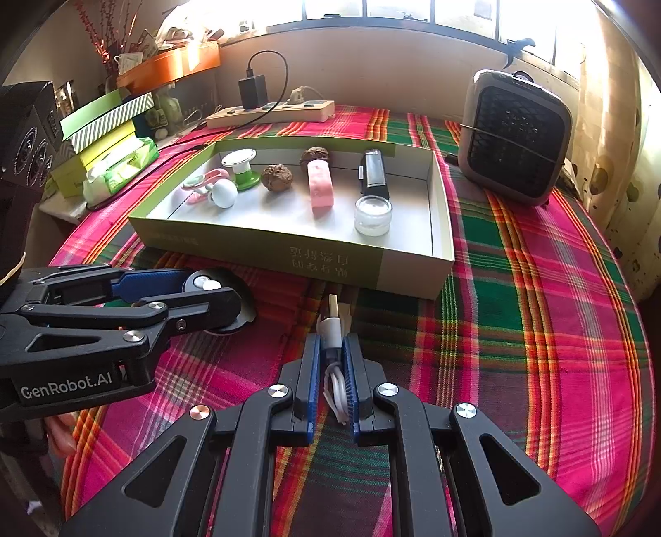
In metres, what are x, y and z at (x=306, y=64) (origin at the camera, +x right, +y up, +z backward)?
(-0.050, 0.477, -0.421)

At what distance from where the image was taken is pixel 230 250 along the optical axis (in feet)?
0.503

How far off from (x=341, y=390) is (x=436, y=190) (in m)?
0.163

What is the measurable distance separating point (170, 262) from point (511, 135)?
1.055 ft

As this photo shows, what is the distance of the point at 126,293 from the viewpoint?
11.2cm

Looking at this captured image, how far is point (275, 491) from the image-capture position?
82 mm

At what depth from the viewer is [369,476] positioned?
86mm

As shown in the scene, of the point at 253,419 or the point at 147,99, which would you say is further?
the point at 147,99

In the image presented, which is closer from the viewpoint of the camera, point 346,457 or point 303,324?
point 346,457

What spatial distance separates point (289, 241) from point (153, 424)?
5.14 inches

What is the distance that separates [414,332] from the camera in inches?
5.16

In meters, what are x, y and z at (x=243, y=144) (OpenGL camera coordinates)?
(-0.094, 0.146, -0.242)

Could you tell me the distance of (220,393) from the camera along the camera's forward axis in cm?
11.3

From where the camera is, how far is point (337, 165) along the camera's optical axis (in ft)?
0.784

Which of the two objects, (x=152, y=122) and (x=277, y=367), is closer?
(x=277, y=367)

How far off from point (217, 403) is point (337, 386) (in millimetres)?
63

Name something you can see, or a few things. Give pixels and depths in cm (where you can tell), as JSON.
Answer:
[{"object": "green-rimmed cardboard tray", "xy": [256, 248], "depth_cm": 14.5}, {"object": "white USB cable", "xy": [333, 331]}, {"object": "black charger", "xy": [253, 92], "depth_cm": 36.3}, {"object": "tissue pack", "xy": [120, 165]}, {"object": "small dark fan heater", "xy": [517, 136], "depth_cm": 16.4}]

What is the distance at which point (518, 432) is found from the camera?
8.7 cm
